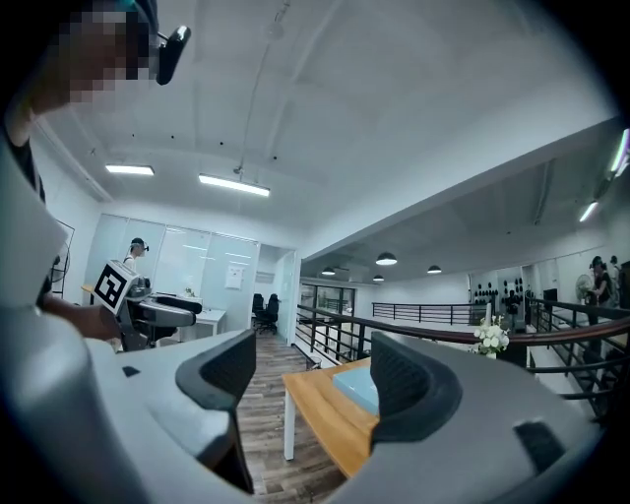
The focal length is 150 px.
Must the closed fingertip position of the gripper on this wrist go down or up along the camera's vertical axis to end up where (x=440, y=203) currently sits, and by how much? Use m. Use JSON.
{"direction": "up", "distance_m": 0.574}

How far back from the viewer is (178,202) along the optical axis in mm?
2574

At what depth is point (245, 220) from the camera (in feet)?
10.526

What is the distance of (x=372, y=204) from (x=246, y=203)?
287.0cm

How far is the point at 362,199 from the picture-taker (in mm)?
1940

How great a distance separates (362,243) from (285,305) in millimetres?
3712

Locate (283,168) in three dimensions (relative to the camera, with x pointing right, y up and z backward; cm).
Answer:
(-62.7, 184.5, -273.3)

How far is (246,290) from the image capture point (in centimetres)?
298.7

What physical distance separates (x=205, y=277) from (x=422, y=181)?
3.750 m

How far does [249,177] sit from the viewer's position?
285.1 centimetres

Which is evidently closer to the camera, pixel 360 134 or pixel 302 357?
pixel 360 134

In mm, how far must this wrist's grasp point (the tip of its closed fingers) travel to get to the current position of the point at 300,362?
2910

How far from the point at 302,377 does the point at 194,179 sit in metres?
4.154

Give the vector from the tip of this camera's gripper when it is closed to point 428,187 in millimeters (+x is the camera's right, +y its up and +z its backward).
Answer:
(1051, 705, -974)

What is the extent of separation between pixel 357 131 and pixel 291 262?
119.86 inches

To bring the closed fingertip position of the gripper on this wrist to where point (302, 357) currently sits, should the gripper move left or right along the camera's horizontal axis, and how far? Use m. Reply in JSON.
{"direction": "left", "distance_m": 0.208}

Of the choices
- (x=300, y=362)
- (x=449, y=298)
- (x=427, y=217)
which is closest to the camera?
(x=300, y=362)

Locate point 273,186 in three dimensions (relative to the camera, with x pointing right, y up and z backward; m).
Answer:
(-0.911, 1.634, -3.090)

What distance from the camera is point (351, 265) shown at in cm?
631.1

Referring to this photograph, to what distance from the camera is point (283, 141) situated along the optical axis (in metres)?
2.158

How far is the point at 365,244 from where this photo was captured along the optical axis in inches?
223.90

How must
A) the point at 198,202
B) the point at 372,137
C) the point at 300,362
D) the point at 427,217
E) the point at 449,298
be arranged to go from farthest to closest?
the point at 449,298, the point at 427,217, the point at 198,202, the point at 300,362, the point at 372,137

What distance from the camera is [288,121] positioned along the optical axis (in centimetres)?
181.3

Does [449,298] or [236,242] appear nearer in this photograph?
[236,242]

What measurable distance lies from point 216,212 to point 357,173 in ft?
9.925

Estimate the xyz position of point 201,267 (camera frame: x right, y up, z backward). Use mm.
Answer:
(-2313, -164, -2644)

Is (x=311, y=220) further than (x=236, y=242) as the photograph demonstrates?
Yes
